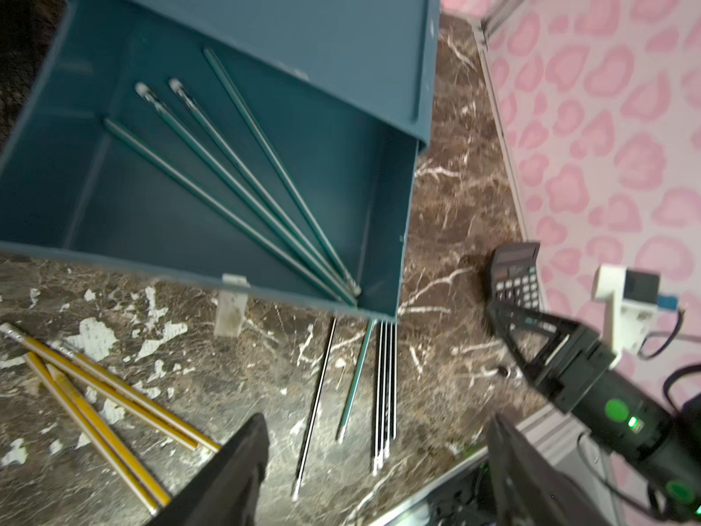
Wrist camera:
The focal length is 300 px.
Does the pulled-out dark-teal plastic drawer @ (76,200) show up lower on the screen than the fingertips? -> no
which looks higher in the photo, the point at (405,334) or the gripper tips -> the point at (405,334)
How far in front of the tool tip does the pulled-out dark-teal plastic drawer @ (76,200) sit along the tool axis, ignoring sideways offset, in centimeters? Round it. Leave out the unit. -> 10
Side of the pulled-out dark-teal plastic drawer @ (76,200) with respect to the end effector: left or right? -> left
